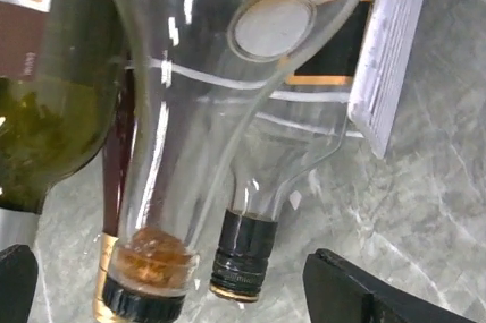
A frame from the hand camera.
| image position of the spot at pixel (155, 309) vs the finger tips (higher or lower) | lower |
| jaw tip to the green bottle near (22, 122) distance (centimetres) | 8.4 |
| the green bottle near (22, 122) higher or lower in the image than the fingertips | higher |
